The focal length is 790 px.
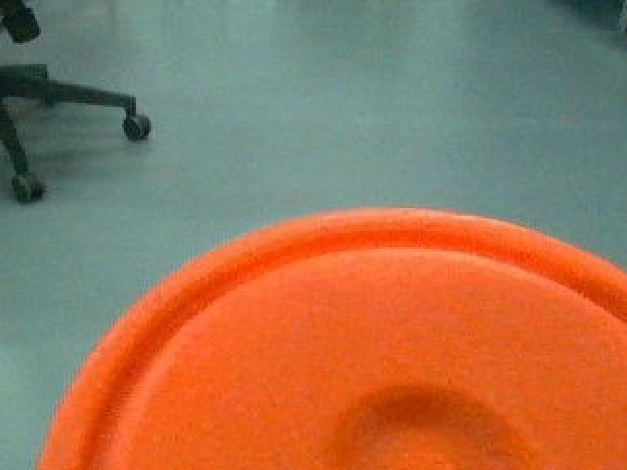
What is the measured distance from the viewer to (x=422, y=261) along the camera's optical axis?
78 millimetres

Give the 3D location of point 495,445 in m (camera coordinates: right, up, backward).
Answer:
(0.017, -0.020, -0.075)

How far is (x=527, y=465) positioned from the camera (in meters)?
0.074

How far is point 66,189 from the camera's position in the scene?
154.4 centimetres

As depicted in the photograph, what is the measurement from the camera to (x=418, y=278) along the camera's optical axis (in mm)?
78

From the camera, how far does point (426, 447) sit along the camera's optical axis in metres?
0.075

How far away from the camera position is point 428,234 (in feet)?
0.256

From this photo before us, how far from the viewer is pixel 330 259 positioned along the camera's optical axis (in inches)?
3.05

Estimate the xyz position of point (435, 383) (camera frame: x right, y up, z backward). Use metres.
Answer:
(0.012, -0.015, -0.076)

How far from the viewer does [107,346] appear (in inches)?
2.96

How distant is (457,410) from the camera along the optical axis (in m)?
0.076

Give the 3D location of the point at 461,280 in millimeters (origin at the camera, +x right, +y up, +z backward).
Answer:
(14, -5, -78)
